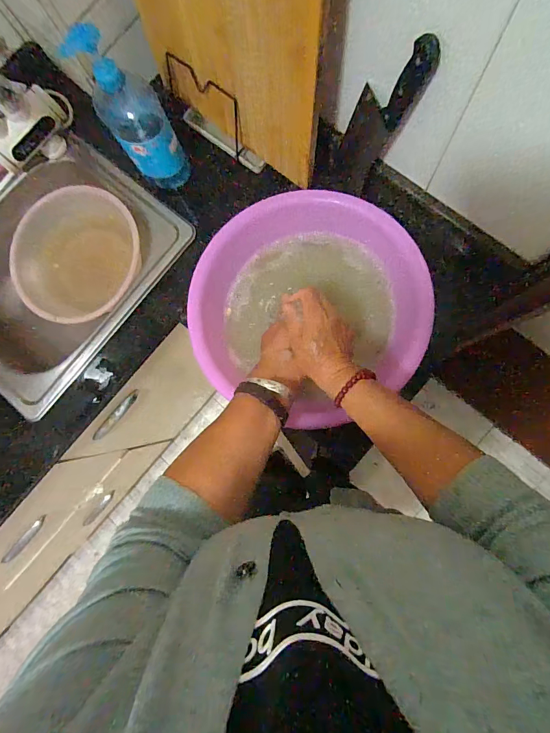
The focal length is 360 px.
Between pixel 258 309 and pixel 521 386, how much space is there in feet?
1.337

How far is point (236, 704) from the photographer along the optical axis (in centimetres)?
15.6

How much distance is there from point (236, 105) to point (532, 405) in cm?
61.6

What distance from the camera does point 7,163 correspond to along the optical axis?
609mm

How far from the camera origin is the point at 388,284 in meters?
0.546

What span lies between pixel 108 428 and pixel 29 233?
42.3 centimetres

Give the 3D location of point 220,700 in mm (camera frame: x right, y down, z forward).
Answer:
(-24, 143, 157)

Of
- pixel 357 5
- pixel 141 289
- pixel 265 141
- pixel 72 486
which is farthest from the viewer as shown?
pixel 72 486

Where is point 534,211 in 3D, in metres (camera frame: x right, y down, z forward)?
(0.326, -0.196, 0.460)

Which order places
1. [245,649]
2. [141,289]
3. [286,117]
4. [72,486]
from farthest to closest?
1. [72,486]
2. [141,289]
3. [286,117]
4. [245,649]

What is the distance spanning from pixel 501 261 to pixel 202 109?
1.745 feet

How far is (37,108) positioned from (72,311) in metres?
0.364

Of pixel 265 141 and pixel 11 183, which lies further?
pixel 11 183

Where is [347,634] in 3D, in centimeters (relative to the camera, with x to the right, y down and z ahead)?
(3.7, 13.6, 18.5)

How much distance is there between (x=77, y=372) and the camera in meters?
0.624

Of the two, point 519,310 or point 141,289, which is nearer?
point 519,310

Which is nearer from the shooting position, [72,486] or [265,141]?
[265,141]

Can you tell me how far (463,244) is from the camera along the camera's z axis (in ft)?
1.839

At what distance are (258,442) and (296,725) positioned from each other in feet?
0.778

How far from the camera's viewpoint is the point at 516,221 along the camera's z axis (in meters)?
0.485

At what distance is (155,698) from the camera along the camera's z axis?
15.6 centimetres

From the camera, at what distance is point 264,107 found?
0.511m

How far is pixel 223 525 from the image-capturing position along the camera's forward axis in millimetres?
294
